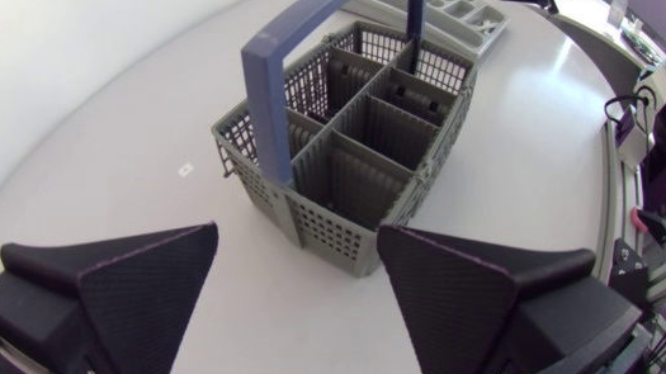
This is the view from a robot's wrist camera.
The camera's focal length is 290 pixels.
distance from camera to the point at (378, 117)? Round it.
It's 25 cm away.

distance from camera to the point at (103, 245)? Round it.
It's 5 cm away.

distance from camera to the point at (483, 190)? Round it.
It's 31 cm away.

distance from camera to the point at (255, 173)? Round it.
It's 20 cm away.

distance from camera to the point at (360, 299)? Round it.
It's 25 cm away.

